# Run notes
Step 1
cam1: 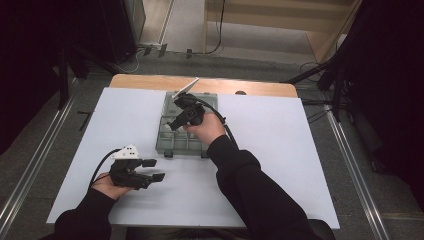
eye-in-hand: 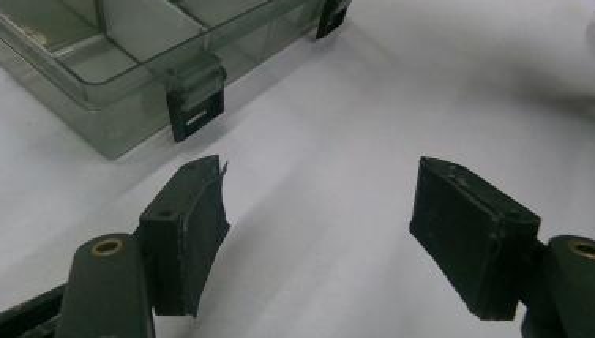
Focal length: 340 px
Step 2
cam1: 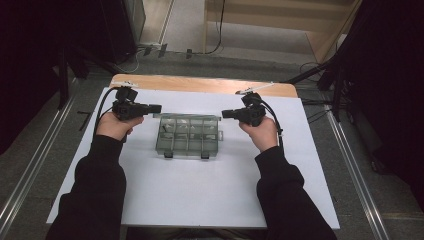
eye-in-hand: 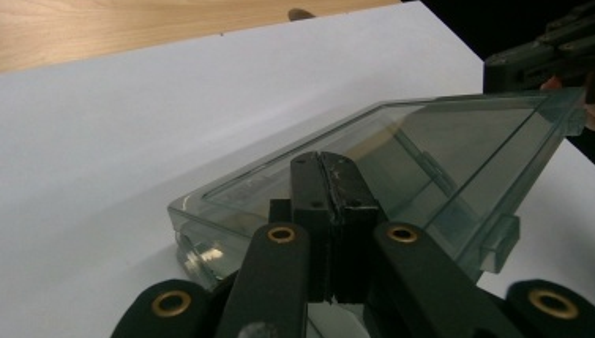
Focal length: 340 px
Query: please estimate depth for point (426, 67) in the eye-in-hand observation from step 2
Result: The z-distance from the camera to point (426, 67) in the eye-in-hand observation from step 2 is 456 mm.
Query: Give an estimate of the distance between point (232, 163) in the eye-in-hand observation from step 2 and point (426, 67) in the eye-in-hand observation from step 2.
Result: A straight line from point (232, 163) in the eye-in-hand observation from step 2 to point (426, 67) in the eye-in-hand observation from step 2 would be 324 mm long.
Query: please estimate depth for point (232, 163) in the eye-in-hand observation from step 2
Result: Point (232, 163) in the eye-in-hand observation from step 2 appears at a camera distance of 253 mm.
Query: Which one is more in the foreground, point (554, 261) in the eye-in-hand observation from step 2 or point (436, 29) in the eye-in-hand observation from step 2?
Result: When point (554, 261) in the eye-in-hand observation from step 2 and point (436, 29) in the eye-in-hand observation from step 2 are compared by distance to the camera, the closer is point (554, 261) in the eye-in-hand observation from step 2.
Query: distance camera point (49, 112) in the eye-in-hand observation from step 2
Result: From the look of it, point (49, 112) in the eye-in-hand observation from step 2 is 215 mm from the camera.
